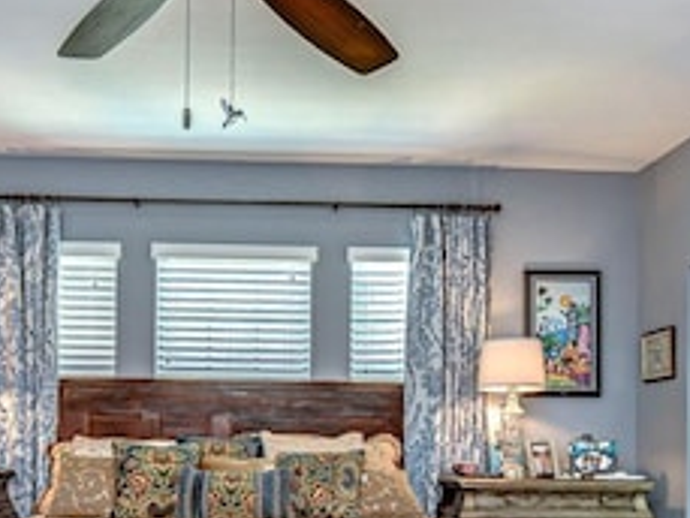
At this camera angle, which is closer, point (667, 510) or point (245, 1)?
point (245, 1)

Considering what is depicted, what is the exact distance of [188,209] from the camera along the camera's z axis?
5417 mm

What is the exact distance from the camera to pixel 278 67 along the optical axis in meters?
4.15

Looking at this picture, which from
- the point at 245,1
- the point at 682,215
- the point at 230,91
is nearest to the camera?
the point at 245,1

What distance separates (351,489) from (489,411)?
168 centimetres

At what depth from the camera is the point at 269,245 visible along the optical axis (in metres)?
5.43

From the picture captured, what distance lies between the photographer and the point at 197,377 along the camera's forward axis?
5.22 metres

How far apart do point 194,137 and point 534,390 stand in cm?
241

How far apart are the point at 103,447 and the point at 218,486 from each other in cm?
94

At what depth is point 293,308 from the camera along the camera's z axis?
5411 millimetres

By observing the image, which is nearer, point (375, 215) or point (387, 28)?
point (387, 28)

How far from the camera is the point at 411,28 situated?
384 cm

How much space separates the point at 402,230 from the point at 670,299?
5.22 feet

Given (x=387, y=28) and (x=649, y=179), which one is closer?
(x=387, y=28)

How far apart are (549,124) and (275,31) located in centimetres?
182

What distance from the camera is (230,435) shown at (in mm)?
5094

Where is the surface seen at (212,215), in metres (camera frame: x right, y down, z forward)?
(-0.81, -0.24, 5.43)

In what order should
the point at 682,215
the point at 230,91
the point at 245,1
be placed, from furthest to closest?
1. the point at 682,215
2. the point at 230,91
3. the point at 245,1

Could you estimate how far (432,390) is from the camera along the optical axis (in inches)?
209

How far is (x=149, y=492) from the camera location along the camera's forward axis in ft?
12.5

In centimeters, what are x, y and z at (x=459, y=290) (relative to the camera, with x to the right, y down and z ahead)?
(67, 21, 545)

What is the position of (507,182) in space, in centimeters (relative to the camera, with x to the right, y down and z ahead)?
(98, -44, 572)

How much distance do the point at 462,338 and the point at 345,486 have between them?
1702 mm
